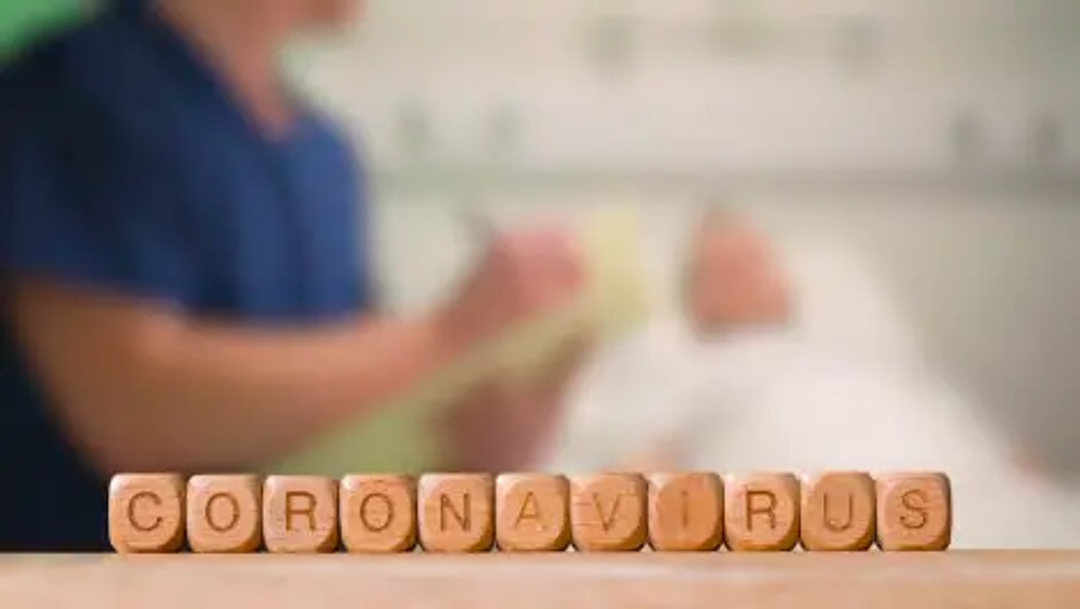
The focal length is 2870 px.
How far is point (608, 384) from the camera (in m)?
0.543
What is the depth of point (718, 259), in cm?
54.6
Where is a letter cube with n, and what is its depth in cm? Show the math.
Position in the image: (455, 513)
Opposite edges: (455, 550), (458, 474)
Apparent size = √((458 − 455)² + (550 − 474)²) = 76 px
Actual size ≈ 1.2 cm
Depth = focal length × actual size ÷ apparent size = 2870 × 1.2 ÷ 76 = 45.3 cm
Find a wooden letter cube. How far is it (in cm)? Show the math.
Position in the image: (146, 513)
Opposite edges: (141, 474), (151, 552)
Apparent size = √((151 − 141)² + (552 − 474)²) = 79 px
Actual size ≈ 1.2 cm
Depth = focal length × actual size ÷ apparent size = 2870 × 1.2 ÷ 79 = 43.6 cm
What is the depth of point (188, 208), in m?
0.547
